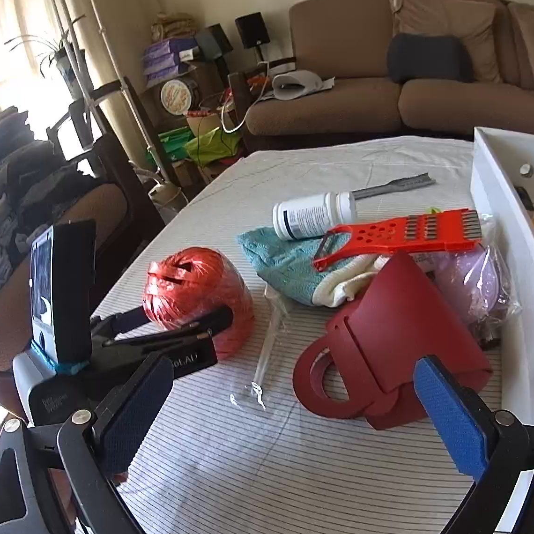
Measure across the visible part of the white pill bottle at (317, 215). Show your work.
Actual span ≈ 9.6 cm
Opposite edges: (273, 224), (355, 208)
Span in pixels = √((355 - 273)² + (224 - 208)²) = 84 px
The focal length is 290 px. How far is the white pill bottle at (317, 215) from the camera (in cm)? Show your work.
Depth = focal length · actual span / span in pixels = 290 · 9.6 / 84 = 33.1 cm
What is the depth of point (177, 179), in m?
1.381
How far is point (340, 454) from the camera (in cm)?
17.9
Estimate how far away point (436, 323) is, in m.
0.166
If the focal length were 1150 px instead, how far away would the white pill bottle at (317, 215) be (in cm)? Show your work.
Depth = focal length · actual span / span in pixels = 1150 · 9.6 / 84 = 131.4 cm
